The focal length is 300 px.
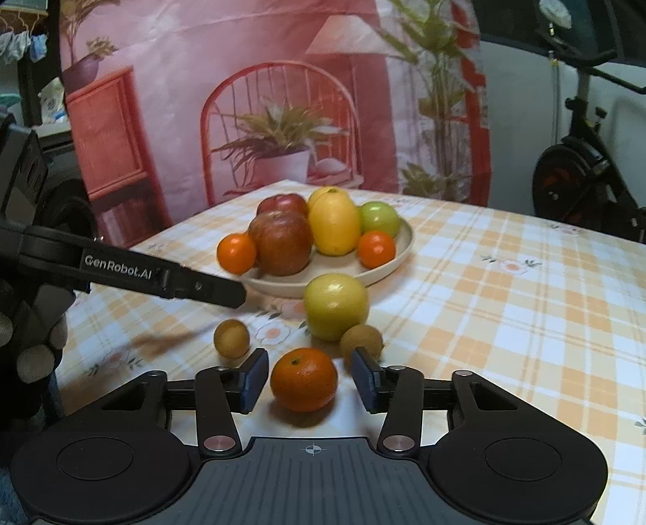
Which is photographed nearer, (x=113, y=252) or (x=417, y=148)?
(x=113, y=252)

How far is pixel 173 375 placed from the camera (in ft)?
0.640

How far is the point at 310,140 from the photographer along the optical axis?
2.446 feet

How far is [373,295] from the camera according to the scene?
10.08 inches

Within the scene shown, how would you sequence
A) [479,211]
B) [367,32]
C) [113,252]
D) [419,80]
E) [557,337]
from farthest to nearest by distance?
[419,80], [367,32], [479,211], [557,337], [113,252]

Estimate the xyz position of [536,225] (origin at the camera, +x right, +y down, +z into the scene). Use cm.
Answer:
(29.8, -5.7, 34.8)

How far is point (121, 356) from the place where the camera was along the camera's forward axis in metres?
0.217

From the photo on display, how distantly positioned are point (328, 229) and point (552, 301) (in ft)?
0.722

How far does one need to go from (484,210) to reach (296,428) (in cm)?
40.7

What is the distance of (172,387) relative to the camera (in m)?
0.083

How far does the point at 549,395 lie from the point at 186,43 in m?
0.870

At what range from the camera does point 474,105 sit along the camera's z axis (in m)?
0.814

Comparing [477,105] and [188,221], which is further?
[477,105]

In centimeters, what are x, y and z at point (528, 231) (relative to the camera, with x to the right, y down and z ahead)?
(27.0, -4.5, 33.3)

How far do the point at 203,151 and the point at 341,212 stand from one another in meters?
0.550

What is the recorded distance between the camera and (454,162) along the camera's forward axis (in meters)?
0.881

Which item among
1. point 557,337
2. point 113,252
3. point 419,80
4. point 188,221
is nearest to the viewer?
point 113,252

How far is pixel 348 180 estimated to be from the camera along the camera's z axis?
827 millimetres

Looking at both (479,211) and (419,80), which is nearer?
(479,211)

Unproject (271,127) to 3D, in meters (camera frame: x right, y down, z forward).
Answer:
(-0.126, -0.339, 0.702)

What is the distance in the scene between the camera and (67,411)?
0.520 ft

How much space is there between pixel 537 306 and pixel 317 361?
0.644 feet

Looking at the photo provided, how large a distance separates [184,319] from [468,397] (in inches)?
9.94
